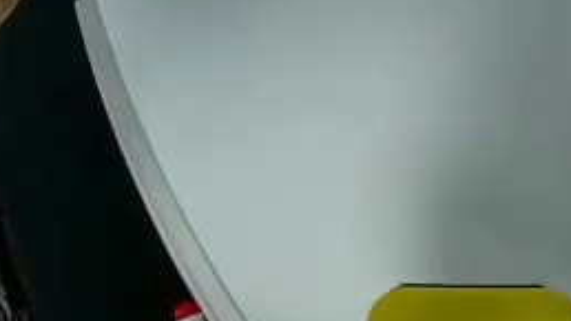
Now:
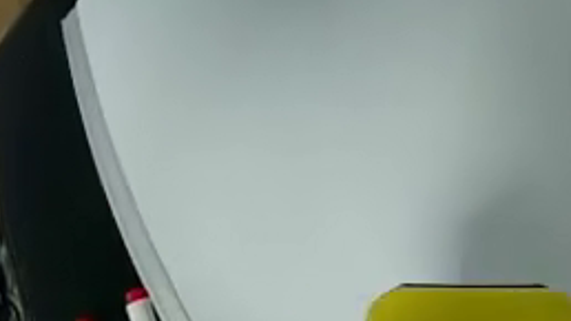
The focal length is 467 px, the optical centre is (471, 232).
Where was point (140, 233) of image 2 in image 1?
[179, 229]
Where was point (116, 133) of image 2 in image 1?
[143, 122]
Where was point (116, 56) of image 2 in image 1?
[137, 39]
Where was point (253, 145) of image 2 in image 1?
[310, 133]
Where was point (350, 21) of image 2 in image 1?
[408, 9]
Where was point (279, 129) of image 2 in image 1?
[339, 117]
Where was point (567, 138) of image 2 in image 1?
out of view
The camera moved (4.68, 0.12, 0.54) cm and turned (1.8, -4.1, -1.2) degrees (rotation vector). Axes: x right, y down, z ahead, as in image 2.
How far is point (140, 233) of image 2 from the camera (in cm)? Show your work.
In image 1: (179, 229)
Lens distortion: too large to triangulate
Depth ≈ 20.6 cm
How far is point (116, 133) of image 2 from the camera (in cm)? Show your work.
In image 1: (143, 122)
Lens distortion: too large to triangulate
Depth ≈ 21.2 cm
